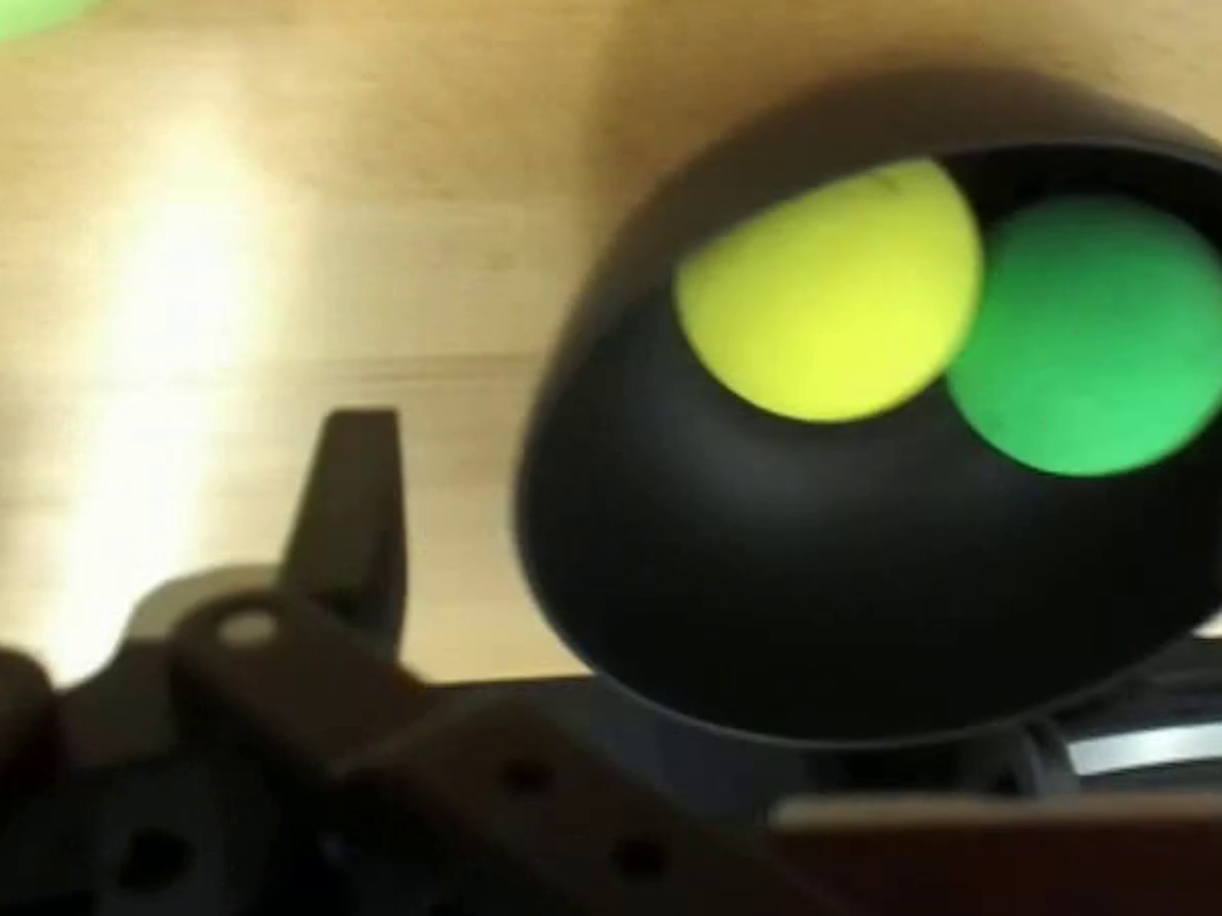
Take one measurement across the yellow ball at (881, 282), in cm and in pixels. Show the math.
Real size ≈ 6.0 cm
Endpoints: (707, 370), (977, 235)
Apparent size = √((977 − 707)² + (370 − 235)²) = 302 px
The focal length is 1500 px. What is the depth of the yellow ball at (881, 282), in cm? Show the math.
Distance = focal length × real size ÷ apparent size = 1500 × 6.0 ÷ 302 = 29.8 cm
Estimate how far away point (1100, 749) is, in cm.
130.9
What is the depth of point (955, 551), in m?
0.375
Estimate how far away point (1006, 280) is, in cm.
30.3
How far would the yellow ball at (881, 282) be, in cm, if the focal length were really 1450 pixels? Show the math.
Distance = focal length × real size ÷ apparent size = 1450 × 6.0 ÷ 302 = 28.8 cm
